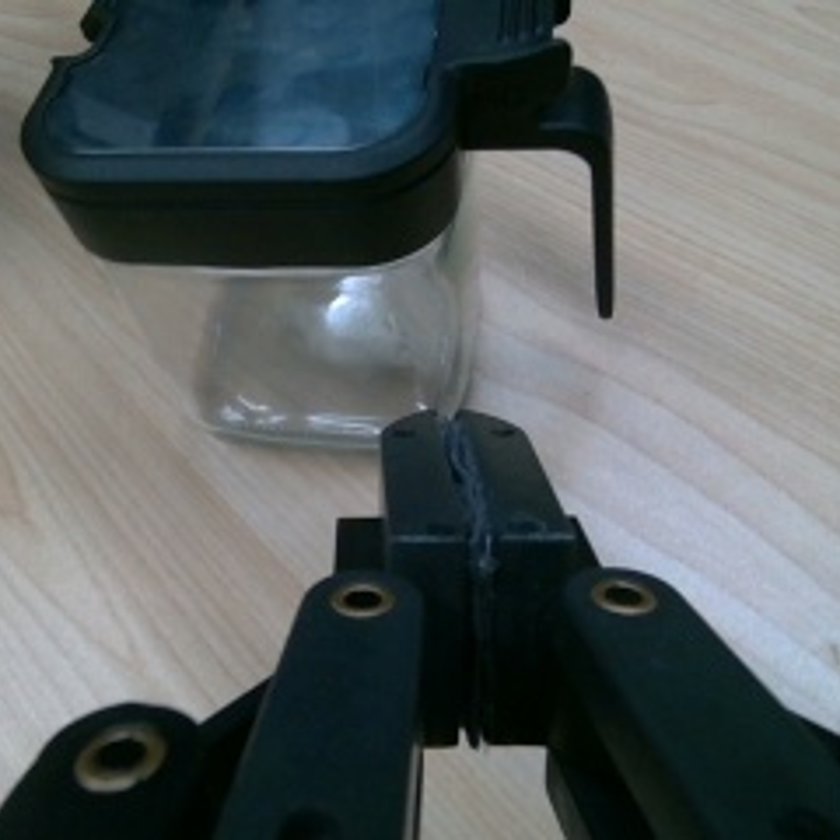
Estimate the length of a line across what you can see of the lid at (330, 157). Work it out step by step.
Real span ≈ 9.9 cm
Opposite edges: (29, 157), (610, 157)
Apparent span = 610 − 29 = 581 px
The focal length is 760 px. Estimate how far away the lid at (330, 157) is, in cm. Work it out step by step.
Distance = focal length × real span / apparent span = 760 × 9.9 / 581 = 13.0 cm
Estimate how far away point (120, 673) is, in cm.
16.5
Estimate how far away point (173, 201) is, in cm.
11.9
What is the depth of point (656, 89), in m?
0.250
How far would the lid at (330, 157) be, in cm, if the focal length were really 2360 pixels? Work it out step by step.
Distance = focal length × real span / apparent span = 2360 × 9.9 / 581 = 40.2 cm
